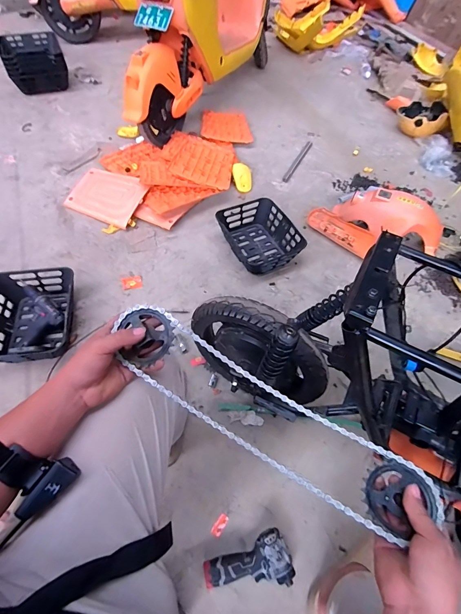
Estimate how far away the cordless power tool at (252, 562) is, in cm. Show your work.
Edge pixels: (203, 565), (292, 563)
Real size across the view ≈ 20.8 cm
Size in the image = √((292 - 203)² + (565 - 563)²) = 89 px
Focal length ≈ 320 px
Depth = focal length × real size / size in the image = 320 × 20.8 / 89 = 74.8 cm
